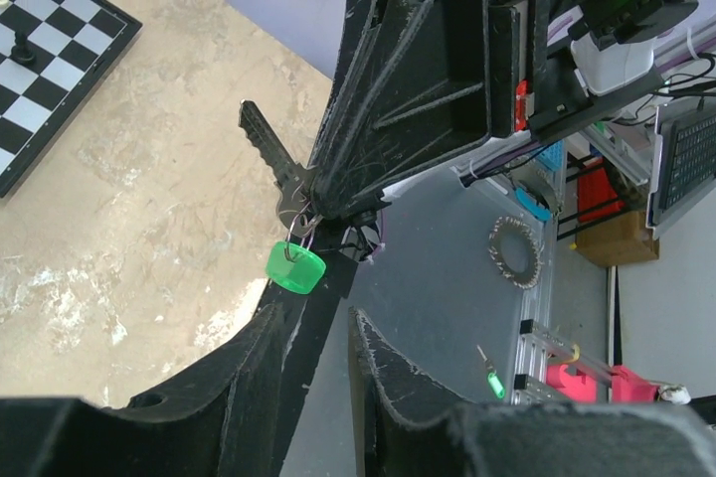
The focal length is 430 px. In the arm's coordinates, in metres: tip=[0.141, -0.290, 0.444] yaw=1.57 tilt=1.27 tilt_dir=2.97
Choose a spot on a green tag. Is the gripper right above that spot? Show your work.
Green tag: at (297, 272)
Spot straight below the gripper: (150, 382)
Error right in the image ≈ -0.005 m (as if seen from straight overhead; perspective puts the point's pixel right of the landing spot)
Error up in the image ≈ 0.014 m
Image right, in the arm's axes = (cos(yaw), sin(yaw)) = (cos(1.57), sin(1.57)) = (0.001, 1.000)
Image up, in the arm's axes = (-sin(yaw), cos(yaw)) = (-1.000, 0.001)
Move = error right × image right + error up × image up = -0.005 × (0.001, 1.000) + 0.014 × (-1.000, 0.001) = (-0.014, -0.005) m
New position = tip + move = (0.141, -0.290) + (-0.014, -0.005) = (0.127, -0.295) m
Length of the move = √((-0.014)² + (-0.005)²) = 0.015 m
Lined up (within 0.02 m)? 0.015 < 0.02, so yes
